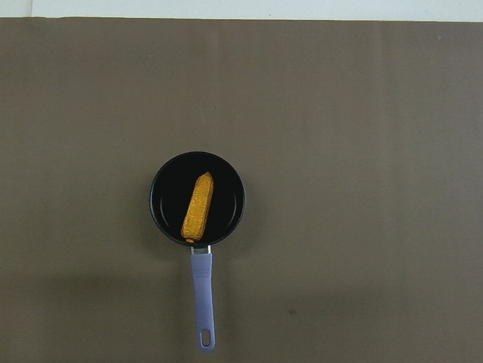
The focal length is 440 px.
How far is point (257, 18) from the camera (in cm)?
93.5
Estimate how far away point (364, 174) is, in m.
0.887
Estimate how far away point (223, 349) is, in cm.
84.2
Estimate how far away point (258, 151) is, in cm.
89.1
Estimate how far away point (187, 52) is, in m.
0.924
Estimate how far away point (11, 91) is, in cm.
89.8
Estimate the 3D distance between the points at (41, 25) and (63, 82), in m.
0.135
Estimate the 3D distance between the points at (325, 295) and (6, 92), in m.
0.762
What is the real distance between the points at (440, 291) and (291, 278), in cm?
29.1
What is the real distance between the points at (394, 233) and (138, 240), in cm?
50.8
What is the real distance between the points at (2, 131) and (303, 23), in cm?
66.2
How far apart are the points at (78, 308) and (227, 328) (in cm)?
29.0
